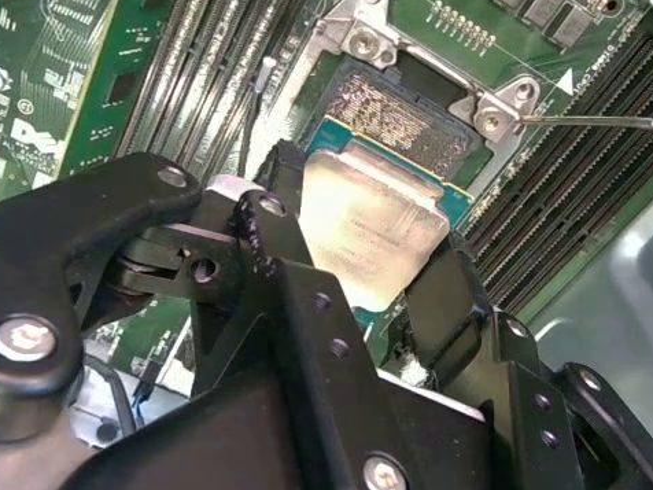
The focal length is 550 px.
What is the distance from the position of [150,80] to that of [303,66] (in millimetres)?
49

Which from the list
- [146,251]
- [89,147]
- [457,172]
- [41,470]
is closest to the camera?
[41,470]

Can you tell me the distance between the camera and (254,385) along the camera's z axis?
0.241 ft

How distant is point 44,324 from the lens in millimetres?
63

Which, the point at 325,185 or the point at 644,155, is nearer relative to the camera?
the point at 325,185

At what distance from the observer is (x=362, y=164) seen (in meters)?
0.14

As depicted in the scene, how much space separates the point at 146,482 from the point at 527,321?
0.19 m

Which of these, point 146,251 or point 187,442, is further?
point 146,251

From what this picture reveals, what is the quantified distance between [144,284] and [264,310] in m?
0.03

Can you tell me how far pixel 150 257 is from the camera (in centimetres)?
10.0

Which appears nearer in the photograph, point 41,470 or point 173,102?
point 41,470

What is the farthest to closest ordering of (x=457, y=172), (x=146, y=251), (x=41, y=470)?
(x=457, y=172)
(x=146, y=251)
(x=41, y=470)

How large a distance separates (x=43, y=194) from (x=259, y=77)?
0.10 metres

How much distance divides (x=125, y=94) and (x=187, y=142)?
2.7 centimetres

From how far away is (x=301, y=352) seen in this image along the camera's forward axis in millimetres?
74

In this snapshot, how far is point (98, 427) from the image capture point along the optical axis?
0.934ft

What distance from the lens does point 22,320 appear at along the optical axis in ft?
0.20

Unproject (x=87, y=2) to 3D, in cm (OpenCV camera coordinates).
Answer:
(-7.2, -7.3, 16.4)

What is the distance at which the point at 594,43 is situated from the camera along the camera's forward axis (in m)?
0.16

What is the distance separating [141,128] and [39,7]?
0.05 meters

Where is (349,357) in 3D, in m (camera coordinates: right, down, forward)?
(0.003, 0.016, 0.077)

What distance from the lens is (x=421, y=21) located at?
16.1 centimetres

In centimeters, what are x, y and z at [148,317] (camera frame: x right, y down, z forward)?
(-7.4, 3.1, 22.9)
